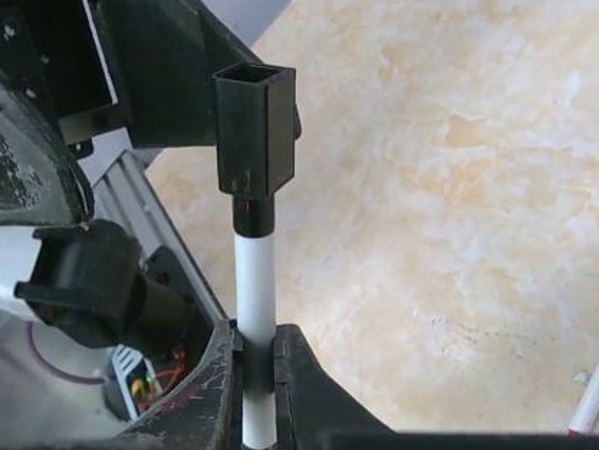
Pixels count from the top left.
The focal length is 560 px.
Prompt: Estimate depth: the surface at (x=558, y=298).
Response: Somewhere near 33.7 cm.

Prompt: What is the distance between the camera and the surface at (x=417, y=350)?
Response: The depth is 37.3 cm.

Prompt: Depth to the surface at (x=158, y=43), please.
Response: I'd estimate 16.2 cm.

